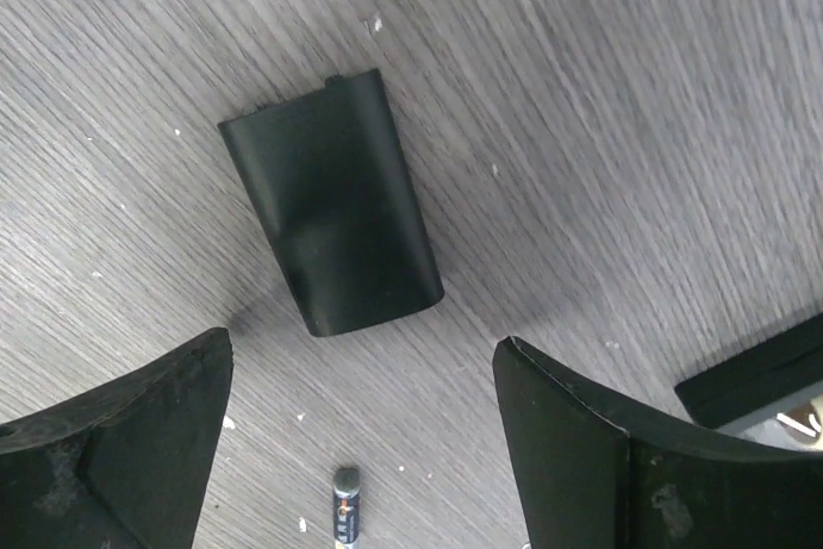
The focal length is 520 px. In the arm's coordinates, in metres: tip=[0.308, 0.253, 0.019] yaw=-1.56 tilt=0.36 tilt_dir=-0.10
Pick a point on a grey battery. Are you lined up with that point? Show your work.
Grey battery: pixel (345, 476)
Going straight down, the gripper lands at: (361, 326)
Error right in the image: about -0.007 m
Error up in the image: about -0.065 m
Image right, in the arm's axes = (cos(yaw), sin(yaw)) = (cos(-1.56), sin(-1.56)) = (0.011, -1.000)
Image up, in the arm's axes = (-sin(yaw), cos(yaw)) = (1.000, 0.011)
Move = error right * image right + error up * image up = -0.007 * (0.011, -1.000) + (-0.065) * (1.000, 0.011) = (-0.065, 0.006) m
New position = tip + move = (0.308, 0.253) + (-0.065, 0.006) = (0.243, 0.259) m
Distance to move = sqrt((-0.065)^2 + 0.006^2) = 0.065 m
Lined up (within 0.02 m)? 0.065 >= 0.02, so no
